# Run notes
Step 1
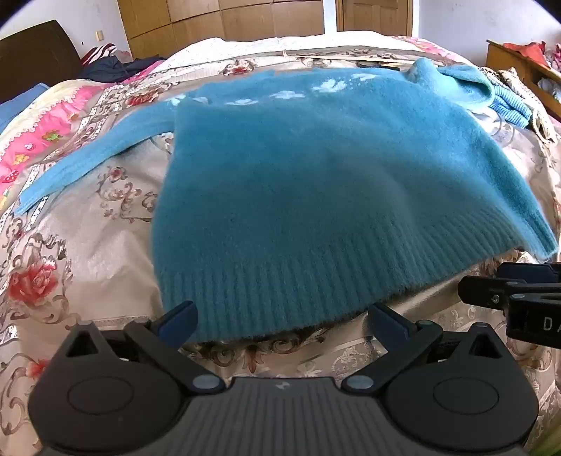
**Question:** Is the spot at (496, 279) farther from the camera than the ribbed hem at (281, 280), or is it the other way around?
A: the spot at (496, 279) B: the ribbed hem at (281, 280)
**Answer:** B

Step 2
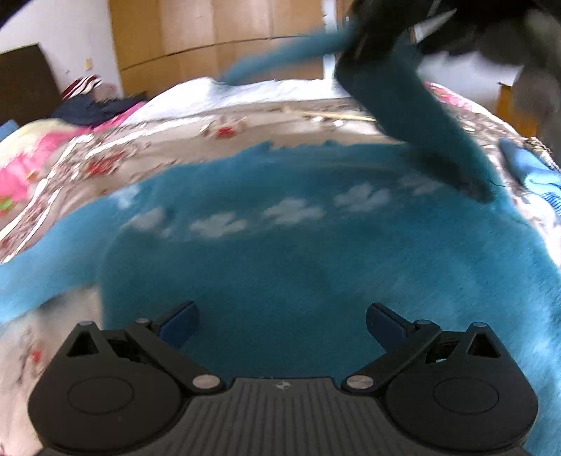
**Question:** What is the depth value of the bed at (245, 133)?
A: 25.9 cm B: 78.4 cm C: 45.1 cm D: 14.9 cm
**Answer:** C

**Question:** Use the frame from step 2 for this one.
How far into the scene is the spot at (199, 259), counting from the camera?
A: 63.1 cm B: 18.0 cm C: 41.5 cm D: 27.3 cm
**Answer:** B

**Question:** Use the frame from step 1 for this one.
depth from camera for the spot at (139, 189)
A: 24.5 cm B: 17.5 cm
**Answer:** A

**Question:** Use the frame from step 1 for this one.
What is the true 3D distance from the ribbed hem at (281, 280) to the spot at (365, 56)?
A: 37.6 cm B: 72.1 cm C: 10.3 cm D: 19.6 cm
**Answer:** B

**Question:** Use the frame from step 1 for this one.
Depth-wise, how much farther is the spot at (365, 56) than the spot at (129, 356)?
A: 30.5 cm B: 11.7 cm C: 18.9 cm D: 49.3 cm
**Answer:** D

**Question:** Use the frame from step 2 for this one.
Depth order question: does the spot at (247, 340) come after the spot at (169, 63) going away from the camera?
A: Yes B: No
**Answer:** B

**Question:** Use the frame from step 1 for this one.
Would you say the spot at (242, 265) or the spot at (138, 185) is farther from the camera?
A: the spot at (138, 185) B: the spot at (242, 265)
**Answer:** A

